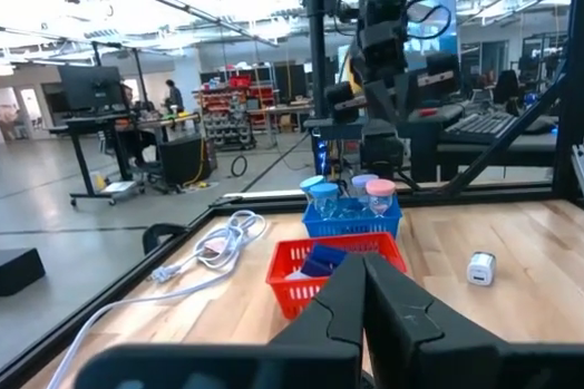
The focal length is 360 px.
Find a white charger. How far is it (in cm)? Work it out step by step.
Pixel: (480, 266)
Edge pixels: (481, 252), (481, 284)
Size in pixels = 284 - 252 = 32 px
Actual size ≈ 4.0 cm
Distance = focal length × actual size / size in pixels = 360 × 4.0 / 32 = 45.0 cm
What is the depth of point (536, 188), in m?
0.709
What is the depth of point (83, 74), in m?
3.424
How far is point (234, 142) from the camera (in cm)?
519.1
